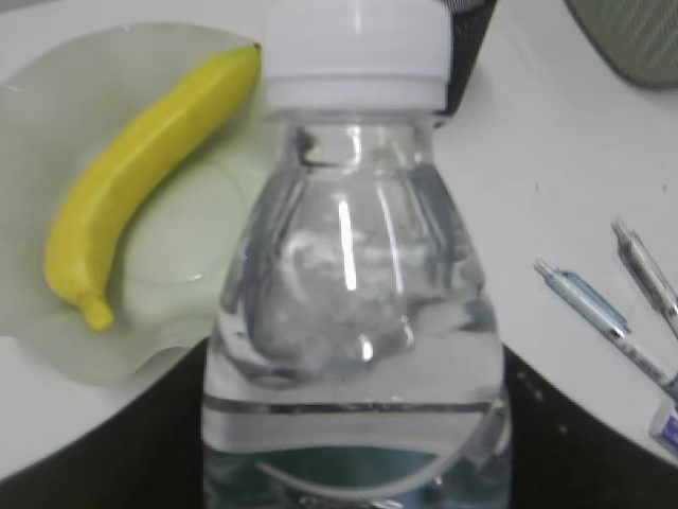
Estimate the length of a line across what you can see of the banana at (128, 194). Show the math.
Actual size ~ 16.0 cm
Edge pixels: (65, 299), (211, 58)
Apparent size = sqrt((211 - 65)**2 + (299 - 58)**2) = 282 px
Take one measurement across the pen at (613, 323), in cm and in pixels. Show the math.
Actual size ~ 1.5 cm
Edge pixels: (603, 334), (621, 315)
Apparent size = sqrt((621 - 603)**2 + (334 - 315)**2) = 26 px
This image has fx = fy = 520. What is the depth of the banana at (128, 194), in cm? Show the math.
Depth = focal length * actual size / apparent size = 520 * 16.0 / 282 = 29.5 cm
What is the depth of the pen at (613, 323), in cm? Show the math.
Depth = focal length * actual size / apparent size = 520 * 1.5 / 26 = 30.0 cm
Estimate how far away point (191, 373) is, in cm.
9.9
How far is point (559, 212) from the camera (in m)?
0.343
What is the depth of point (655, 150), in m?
0.365
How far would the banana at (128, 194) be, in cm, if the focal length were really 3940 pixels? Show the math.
Depth = focal length * actual size / apparent size = 3940 * 16.0 / 282 = 223.5 cm
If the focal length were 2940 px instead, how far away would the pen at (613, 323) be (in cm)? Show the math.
Depth = focal length * actual size / apparent size = 2940 * 1.5 / 26 = 169.6 cm
